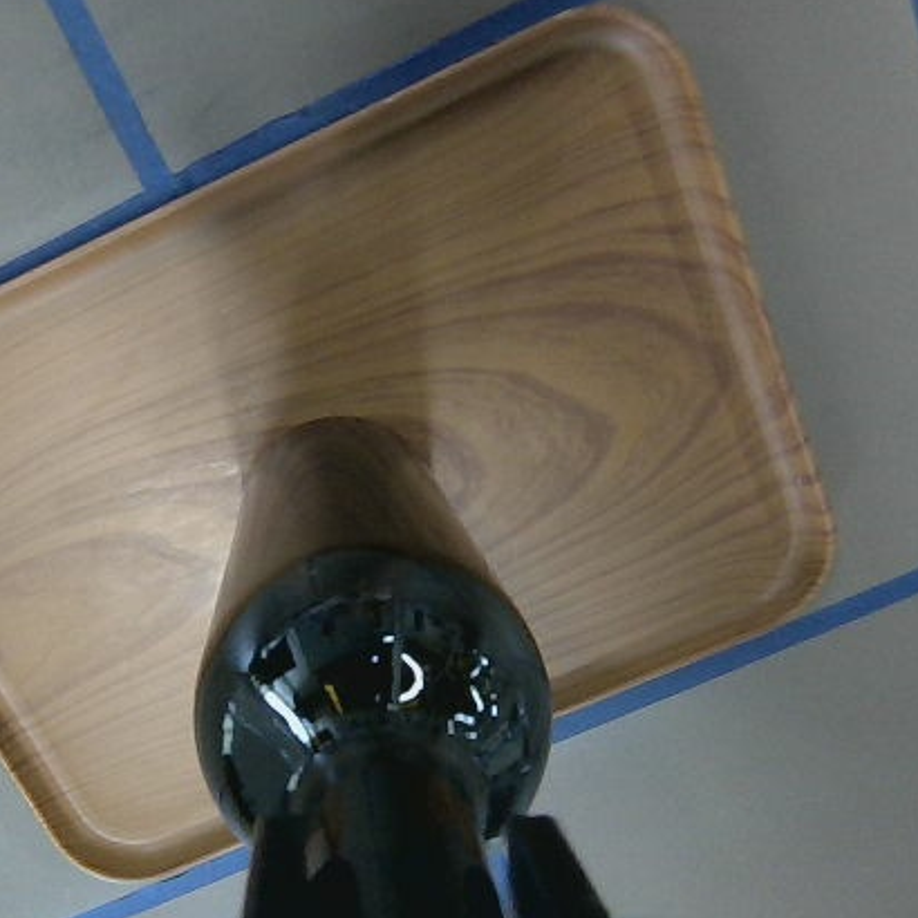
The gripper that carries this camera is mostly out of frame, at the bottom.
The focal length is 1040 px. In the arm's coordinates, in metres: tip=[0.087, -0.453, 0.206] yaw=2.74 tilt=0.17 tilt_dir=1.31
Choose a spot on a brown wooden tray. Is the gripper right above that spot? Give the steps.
Brown wooden tray: pixel (495, 265)
Spot straight below the gripper: (348, 503)
Offset right in the picture ≈ 0.050 m
Offset up in the picture ≈ 0.081 m
Picture right, in the arm's axes = (cos(yaw), sin(yaw)) = (cos(2.74), sin(2.74)) = (-0.920, 0.391)
Picture up, in the arm's axes = (-sin(yaw), cos(yaw)) = (-0.391, -0.920)
Move = offset right · picture right + offset up · picture up = 0.050 · (-0.920, 0.391) + 0.081 · (-0.391, -0.920) = (-0.078, -0.055) m
New position = tip + move = (0.087, -0.453) + (-0.078, -0.055) = (0.009, -0.508) m
Distance to move = √((-0.078)² + (-0.055)²) = 0.095 m
Lined up (within 0.02 m)? 0.095 ≥ 0.02, so no
